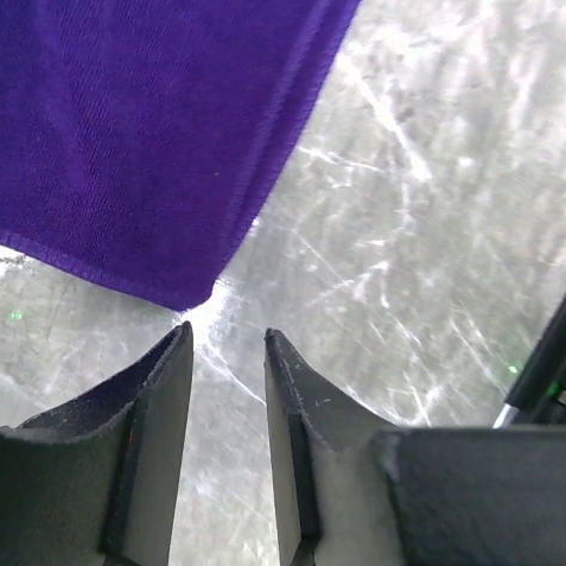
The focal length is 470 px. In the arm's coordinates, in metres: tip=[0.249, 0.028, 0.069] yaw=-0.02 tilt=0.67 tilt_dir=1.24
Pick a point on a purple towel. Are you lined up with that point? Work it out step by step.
Purple towel: at (110, 138)
Where the gripper would land, going straight down: (203, 292)
Gap right in the image: about -0.035 m
Gap up in the image: about 0.064 m
Image right, in the arm's axes = (cos(yaw), sin(yaw)) = (cos(-0.02), sin(-0.02)) = (1.000, -0.020)
Image up, in the arm's axes = (-sin(yaw), cos(yaw)) = (0.020, 1.000)
Move = gap right * image right + gap up * image up = -0.035 * (1.000, -0.020) + 0.064 * (0.020, 1.000) = (-0.034, 0.065) m
Goal = tip + move = (0.249, 0.028) + (-0.034, 0.065) = (0.215, 0.093) m
Distance to move = sqrt((-0.034)^2 + 0.065^2) = 0.073 m
Lined up (within 0.02 m)? 0.073 >= 0.02, so no
